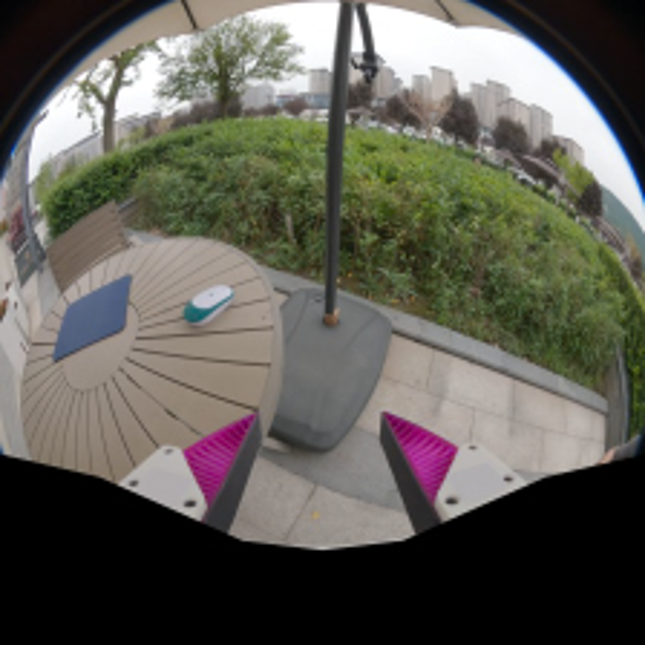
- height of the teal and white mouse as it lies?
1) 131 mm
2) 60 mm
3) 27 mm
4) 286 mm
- 3)
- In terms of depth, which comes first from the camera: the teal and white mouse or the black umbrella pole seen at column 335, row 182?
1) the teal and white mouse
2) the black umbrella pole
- 1)
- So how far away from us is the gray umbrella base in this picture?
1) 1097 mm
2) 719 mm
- 1)
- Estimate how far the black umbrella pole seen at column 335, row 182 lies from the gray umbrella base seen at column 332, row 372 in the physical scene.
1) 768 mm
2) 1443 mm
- 1)
